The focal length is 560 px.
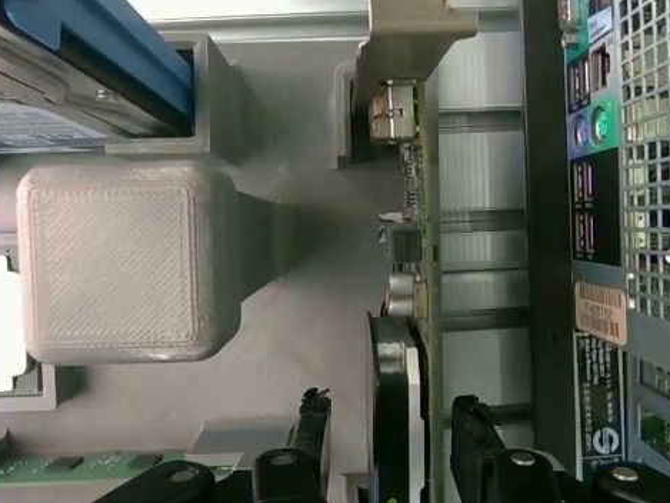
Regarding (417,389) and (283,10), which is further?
(283,10)

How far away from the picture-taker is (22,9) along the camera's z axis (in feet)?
0.30

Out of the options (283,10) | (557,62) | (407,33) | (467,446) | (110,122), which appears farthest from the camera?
(283,10)

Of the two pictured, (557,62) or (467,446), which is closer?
(467,446)

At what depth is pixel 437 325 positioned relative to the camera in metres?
0.15

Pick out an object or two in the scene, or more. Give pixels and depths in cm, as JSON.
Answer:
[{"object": "upright gpu", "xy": [397, 379], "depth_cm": 14.5}, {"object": "pale silvery bracket", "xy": [406, 25], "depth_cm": 9.6}]

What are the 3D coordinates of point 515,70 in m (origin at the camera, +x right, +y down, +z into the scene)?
(0.072, -0.072, 0.219)

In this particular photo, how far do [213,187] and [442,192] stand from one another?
0.508 ft

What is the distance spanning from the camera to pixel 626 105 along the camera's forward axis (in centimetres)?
16.0

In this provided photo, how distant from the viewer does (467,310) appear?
8.84 inches

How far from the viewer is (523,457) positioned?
4.10 inches

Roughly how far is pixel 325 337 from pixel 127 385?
79mm

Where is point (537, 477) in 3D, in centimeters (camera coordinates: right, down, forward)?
(3.5, 3.9, 9.6)

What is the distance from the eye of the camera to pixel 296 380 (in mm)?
223

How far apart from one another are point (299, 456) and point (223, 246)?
47 millimetres

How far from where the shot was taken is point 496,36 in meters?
0.22

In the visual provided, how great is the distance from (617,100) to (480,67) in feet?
0.22

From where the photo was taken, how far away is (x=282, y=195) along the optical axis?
0.721ft
